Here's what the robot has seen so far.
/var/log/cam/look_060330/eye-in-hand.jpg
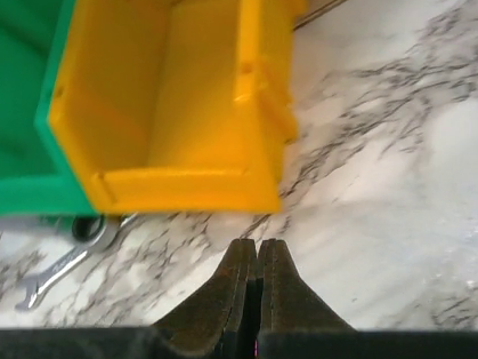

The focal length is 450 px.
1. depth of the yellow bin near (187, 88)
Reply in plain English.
About 321 mm.
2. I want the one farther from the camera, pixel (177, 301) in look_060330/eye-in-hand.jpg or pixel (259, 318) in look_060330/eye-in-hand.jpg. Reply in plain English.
That would be pixel (177, 301) in look_060330/eye-in-hand.jpg.
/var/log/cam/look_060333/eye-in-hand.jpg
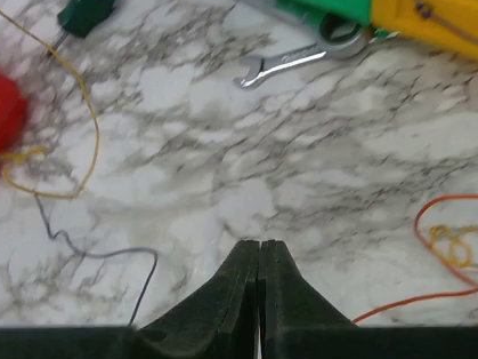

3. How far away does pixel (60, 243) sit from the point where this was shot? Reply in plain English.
Approximately 379 mm.
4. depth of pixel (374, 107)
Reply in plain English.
266 mm from the camera.
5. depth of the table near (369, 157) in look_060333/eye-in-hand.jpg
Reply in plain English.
The camera is 259 mm from the table near (369, 157) in look_060333/eye-in-hand.jpg.
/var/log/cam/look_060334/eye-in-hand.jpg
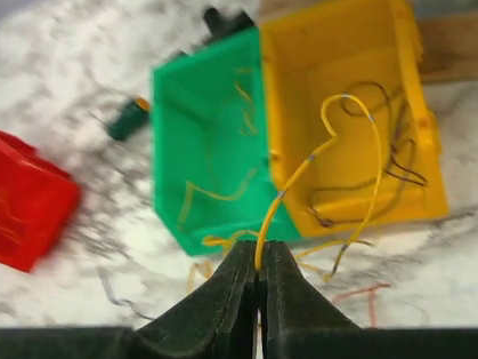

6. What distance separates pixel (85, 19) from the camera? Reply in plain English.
Maybe 695 mm.
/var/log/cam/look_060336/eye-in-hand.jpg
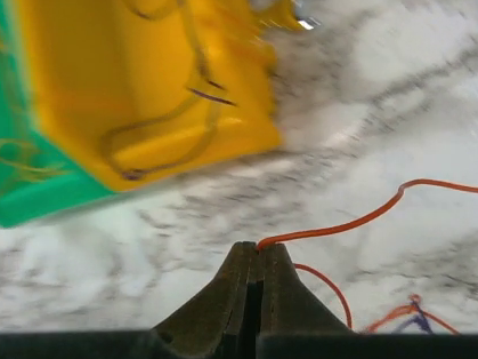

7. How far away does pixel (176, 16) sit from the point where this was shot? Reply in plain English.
Looks like 303 mm.
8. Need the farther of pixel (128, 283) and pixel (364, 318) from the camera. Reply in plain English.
That's pixel (128, 283).
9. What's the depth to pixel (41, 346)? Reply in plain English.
That's 34 mm.
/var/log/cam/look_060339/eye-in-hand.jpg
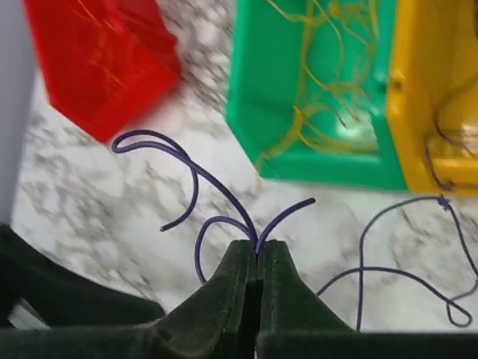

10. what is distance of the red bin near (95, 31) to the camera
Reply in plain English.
Its depth is about 519 mm.
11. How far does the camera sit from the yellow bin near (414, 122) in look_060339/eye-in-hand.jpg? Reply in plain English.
It's roughly 245 mm from the lens.
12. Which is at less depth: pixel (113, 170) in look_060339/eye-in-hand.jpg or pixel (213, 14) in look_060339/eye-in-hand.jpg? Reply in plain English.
Pixel (213, 14) in look_060339/eye-in-hand.jpg.
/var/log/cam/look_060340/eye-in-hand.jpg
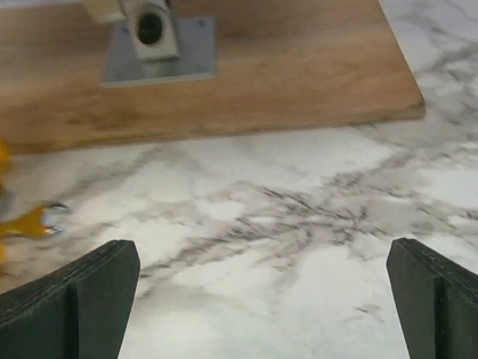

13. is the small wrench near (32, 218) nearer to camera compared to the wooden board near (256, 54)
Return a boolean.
True
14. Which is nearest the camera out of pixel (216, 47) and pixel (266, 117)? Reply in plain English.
pixel (266, 117)
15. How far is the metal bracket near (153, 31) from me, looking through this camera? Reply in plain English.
377 mm or so.
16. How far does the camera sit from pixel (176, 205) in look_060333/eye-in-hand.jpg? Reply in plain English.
Pixel (176, 205) in look_060333/eye-in-hand.jpg sits about 326 mm away.
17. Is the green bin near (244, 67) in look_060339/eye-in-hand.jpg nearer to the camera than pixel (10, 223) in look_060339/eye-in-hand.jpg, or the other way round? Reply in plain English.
The green bin near (244, 67) in look_060339/eye-in-hand.jpg, it seems.
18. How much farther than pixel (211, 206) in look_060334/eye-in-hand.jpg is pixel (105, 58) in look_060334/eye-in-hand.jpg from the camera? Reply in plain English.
Around 178 mm, I think.
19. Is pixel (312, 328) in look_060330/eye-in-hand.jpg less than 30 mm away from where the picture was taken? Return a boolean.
False
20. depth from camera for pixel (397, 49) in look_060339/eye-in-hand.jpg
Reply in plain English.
About 236 mm.
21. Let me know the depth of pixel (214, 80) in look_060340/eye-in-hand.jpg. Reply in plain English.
About 394 mm from the camera.
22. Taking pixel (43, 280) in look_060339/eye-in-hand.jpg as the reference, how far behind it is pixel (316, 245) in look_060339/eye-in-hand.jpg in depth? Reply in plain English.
by 61 mm
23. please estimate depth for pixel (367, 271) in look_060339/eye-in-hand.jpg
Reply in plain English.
328 mm.
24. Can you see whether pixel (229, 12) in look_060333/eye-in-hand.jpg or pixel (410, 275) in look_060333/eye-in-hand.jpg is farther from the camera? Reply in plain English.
Pixel (229, 12) in look_060333/eye-in-hand.jpg is more distant.
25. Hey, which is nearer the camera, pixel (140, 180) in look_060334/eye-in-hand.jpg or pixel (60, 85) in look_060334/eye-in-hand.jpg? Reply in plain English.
Pixel (140, 180) in look_060334/eye-in-hand.jpg, it seems.
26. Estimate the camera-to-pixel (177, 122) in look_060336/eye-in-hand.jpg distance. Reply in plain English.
About 304 mm.
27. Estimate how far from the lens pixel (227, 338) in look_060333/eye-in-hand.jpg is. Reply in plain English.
It's roughly 70 mm from the lens.
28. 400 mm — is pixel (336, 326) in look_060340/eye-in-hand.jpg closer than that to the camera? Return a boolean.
True
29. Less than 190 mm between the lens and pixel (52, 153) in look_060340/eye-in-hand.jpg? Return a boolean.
False
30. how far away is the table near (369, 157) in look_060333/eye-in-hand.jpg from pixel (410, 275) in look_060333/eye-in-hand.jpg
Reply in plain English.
That's roughly 72 mm.
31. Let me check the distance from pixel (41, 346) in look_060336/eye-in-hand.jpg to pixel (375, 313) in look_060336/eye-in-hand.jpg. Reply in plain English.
Straight line: 260 mm.
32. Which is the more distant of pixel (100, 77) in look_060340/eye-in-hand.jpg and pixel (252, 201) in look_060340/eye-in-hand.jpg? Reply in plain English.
Pixel (100, 77) in look_060340/eye-in-hand.jpg is more distant.
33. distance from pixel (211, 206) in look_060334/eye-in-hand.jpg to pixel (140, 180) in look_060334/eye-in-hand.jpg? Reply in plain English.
Around 118 mm, point to point.
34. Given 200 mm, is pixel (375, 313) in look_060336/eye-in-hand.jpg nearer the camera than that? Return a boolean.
False
